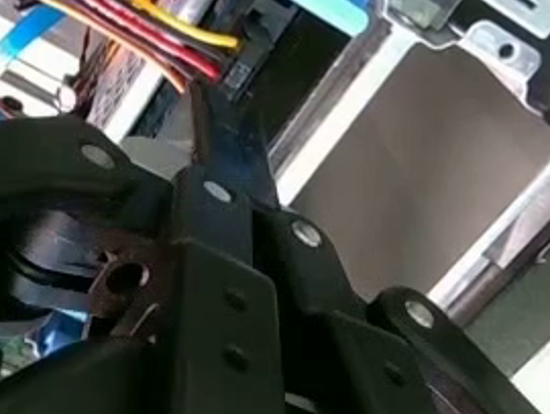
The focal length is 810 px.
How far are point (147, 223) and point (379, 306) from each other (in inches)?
1.47

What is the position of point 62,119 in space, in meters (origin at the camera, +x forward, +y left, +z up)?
(0.116, 0.031, 0.013)

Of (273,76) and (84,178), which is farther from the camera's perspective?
(273,76)

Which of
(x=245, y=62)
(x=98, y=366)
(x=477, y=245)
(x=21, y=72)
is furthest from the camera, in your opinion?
(x=21, y=72)

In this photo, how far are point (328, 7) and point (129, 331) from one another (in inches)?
3.25

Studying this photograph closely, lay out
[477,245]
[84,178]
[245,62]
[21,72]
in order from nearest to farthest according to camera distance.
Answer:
[84,178]
[245,62]
[477,245]
[21,72]

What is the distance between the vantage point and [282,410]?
8.4cm

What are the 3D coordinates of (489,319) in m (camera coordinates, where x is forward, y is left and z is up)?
(0.183, -0.046, -0.024)

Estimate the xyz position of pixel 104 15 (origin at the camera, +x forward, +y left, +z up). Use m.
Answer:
(0.156, 0.033, 0.038)

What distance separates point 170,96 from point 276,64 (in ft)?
0.081

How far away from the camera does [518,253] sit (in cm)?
18.1

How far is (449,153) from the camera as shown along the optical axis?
0.247 m

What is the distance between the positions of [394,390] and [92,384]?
0.035 metres

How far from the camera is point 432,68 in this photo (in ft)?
0.921

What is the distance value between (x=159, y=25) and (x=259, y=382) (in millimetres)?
92

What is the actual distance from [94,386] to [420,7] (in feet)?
0.361

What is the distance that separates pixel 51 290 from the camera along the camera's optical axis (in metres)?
0.111

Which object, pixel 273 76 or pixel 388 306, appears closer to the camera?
pixel 388 306

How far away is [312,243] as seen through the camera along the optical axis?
0.131m

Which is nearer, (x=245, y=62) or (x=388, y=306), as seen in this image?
(x=388, y=306)

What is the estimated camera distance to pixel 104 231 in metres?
0.113

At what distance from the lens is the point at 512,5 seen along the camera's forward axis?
153 millimetres

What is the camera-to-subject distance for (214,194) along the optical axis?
0.413 ft
